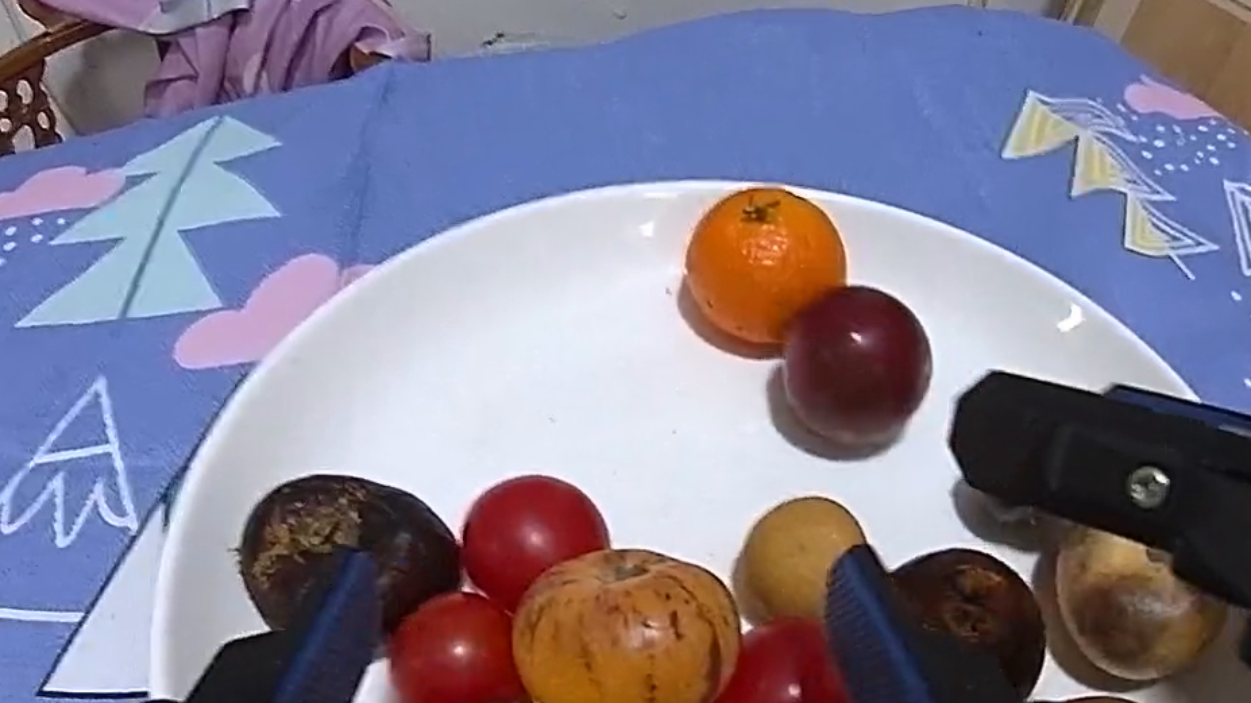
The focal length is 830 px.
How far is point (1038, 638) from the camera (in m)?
0.146
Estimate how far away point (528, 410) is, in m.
0.222
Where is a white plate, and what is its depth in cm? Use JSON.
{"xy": [518, 344], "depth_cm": 23.3}
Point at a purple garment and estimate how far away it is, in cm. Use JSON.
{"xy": [248, 8], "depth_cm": 76.3}
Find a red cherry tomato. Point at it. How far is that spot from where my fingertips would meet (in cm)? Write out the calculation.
Where the fingertips would meet: pixel (598, 570), depth ≈ 13.1 cm
Red cherry tomato: pixel (526, 526), depth ≈ 16.3 cm
Ahead = object depth - fingertip depth = 16.3 - 13.1 = 3.2 cm
Right of the fingertips ≈ -1.4 cm
Down from the fingertips ≈ 0.0 cm
Total distance = √(ahead² + right² + down²) = √(3.2² + (-1.4)² + 0.0²) = 3.5 cm
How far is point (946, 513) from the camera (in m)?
0.197
